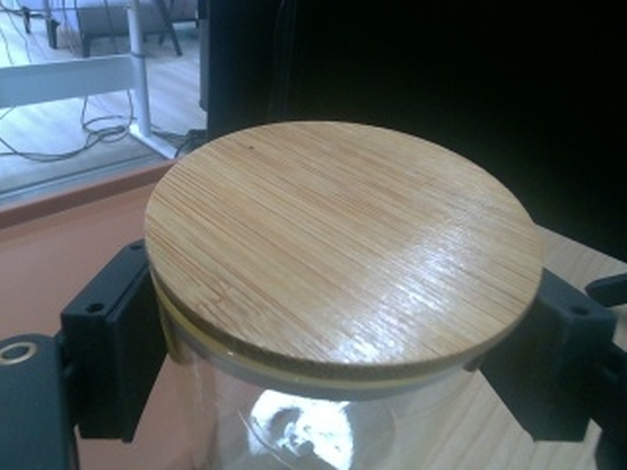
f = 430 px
depth from camera for point (171, 145)
Give it in centimeters. Leave out the unit.
Answer:
200.3
how far away is point (65, 294) from point (269, 20)
Give it in centimeters. Leave out the unit.
Answer:
148.8
Camera distance of point (138, 185) (centimeters)? Leave out the unit.
Answer:
26.1
Determine whether point (555, 100) or point (545, 235) is closer to the camera.
Answer:
point (545, 235)
